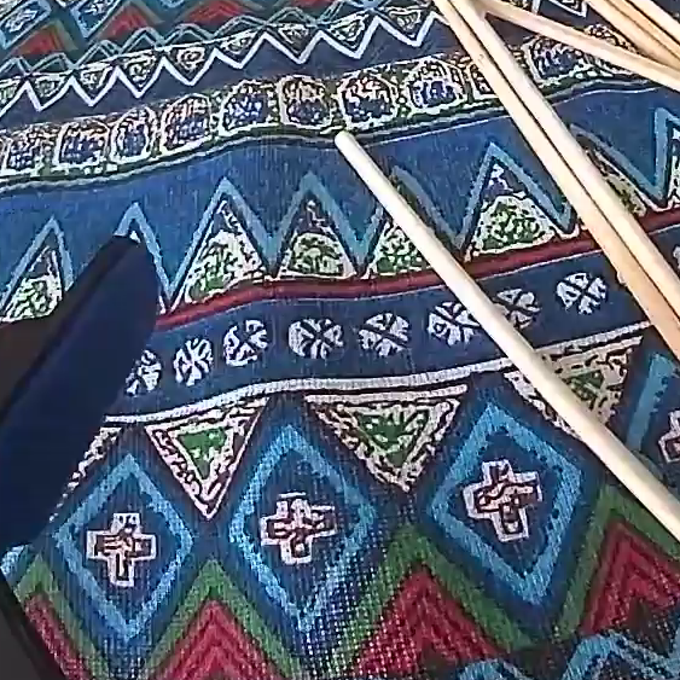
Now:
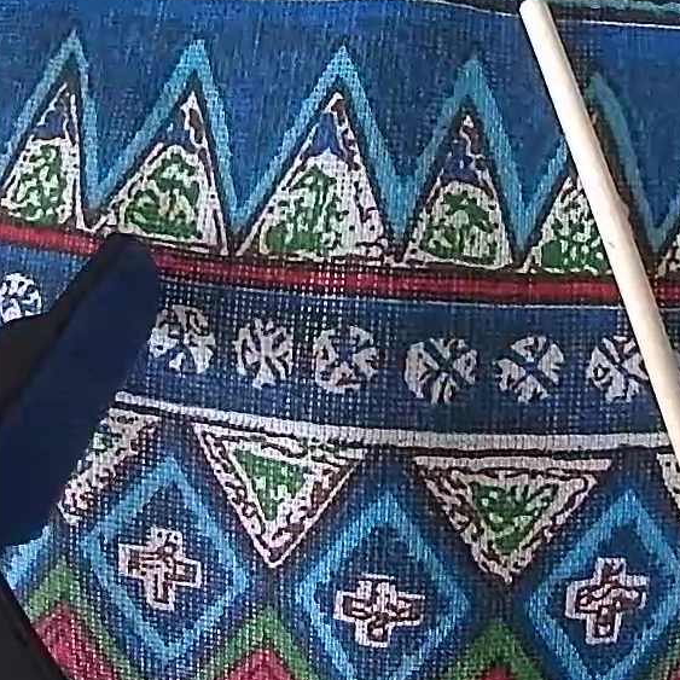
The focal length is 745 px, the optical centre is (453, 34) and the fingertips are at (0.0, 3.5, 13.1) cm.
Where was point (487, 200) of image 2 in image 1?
[331, 242]
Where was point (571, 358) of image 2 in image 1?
[414, 323]
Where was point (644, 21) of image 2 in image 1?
[422, 132]
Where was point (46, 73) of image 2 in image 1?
[33, 242]
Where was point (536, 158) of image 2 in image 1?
[362, 216]
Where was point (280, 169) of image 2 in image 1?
[193, 252]
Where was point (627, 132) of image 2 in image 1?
[422, 190]
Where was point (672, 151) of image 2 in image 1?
[456, 192]
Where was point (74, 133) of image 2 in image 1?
[55, 271]
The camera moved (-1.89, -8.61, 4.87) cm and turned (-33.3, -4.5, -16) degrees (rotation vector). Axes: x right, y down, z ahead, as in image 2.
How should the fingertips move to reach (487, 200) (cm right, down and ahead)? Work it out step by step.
In image 1: (331, 242)
Lens distortion: small
Corrected for the turn = (331, 242) rotated by (33.3, 4.5, 16) degrees = (399, -233)
Shift in y = -233 - 200 = -433 px
Pixels from centre = -233 - 34 = -267 px
Depth = (focal length × move down - pixels from centre × move ahead) / shift = (745 × (-8.61) - (-267) × 4.87) / (-433) = (-6414.45 - (-1300.29)) / (-433) = -5114.16 / (-433) = 11.8 cm
Right of the camera = (x - centre x) × depth / focal length = (487 - 453) × 11.8 / 745 = 0.5 cm
Down from the camera = (y - centre y) × depth / focal length = (200 - 34) × 11.8 / 745 = 2.6 cm
From the fingertips = (right, down, depth) - fingertips = (0.5, 2.6, 11.8) - (0.0, 3.5, 13.1) = (0.5, -0.9, -1.3) cm
Between the fingers? maybe
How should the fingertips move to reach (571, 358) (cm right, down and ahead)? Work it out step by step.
In image 1: (414, 323)
Lens distortion: significant, but it mostly cancels in the depth
Corrected for the turn = (414, 323) rotated by (33.3, 4.5, 16) degrees = (459, -133)
Shift in y = -133 - 358 = -491 px
Pixels from centre = -133 - 34 = -167 px
Depth = (focal length × move down - pixels from centre × move ahead) / shift = (745 × (-8.61) - (-167) × 4.87) / (-491) = (-6414.45 - (-813.29)) / (-491) = -5601.16 / (-491) = 11.4 cm
Right of the camera ≈ 2.0 cm
Down from the camera ≈ 5.4 cm
From the fingertips = (right, down, depth) - fingertips = (2.0, 5.4, 11.4) - (0.0, 3.5, 13.1) = (2.0, 1.9, -1.7) cm
Between the fingers? maybe
